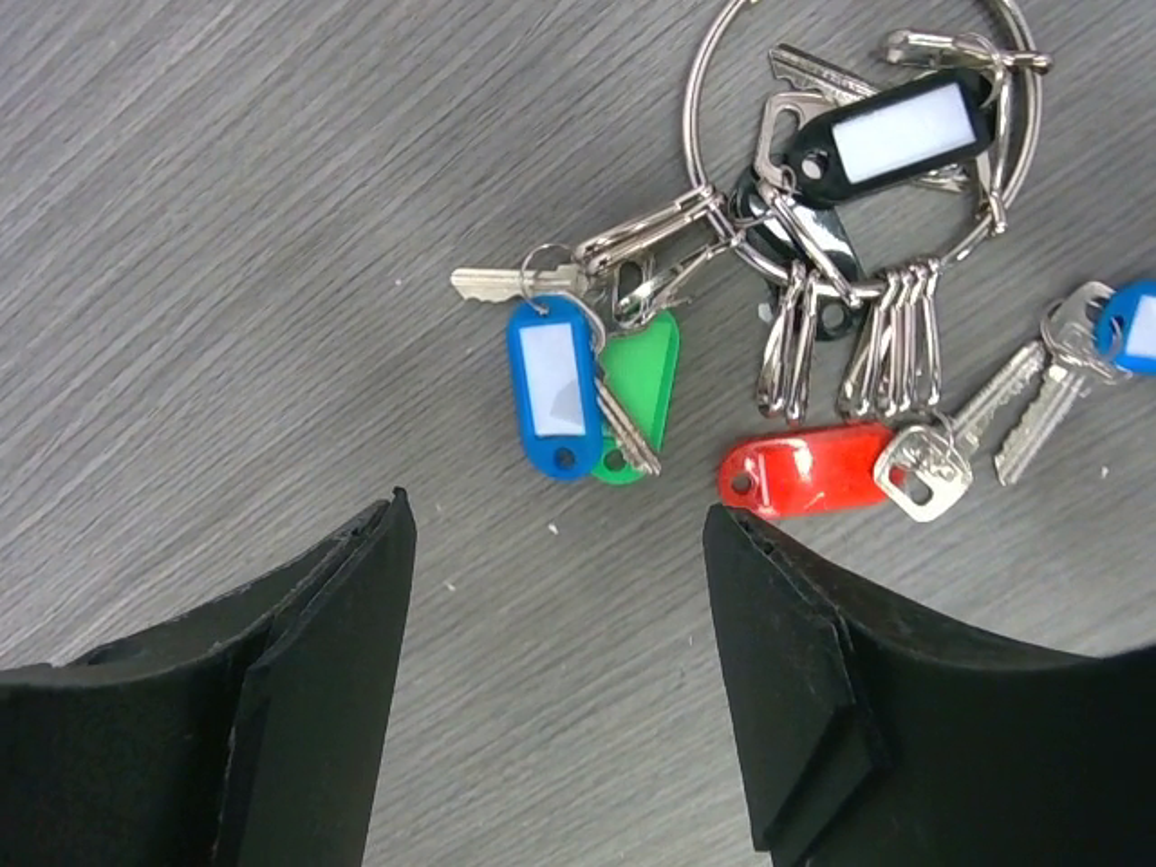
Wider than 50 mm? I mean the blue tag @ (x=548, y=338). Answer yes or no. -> no
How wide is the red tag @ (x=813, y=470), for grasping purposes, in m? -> Approximately 0.02 m.
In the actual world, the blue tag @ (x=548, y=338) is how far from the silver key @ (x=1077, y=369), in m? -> About 0.13 m, straight-line.
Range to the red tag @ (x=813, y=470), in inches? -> 7 in.
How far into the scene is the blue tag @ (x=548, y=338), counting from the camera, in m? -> The camera is 0.18 m from the blue tag @ (x=548, y=338).
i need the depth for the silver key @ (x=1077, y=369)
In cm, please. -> It's roughly 18 cm from the lens.
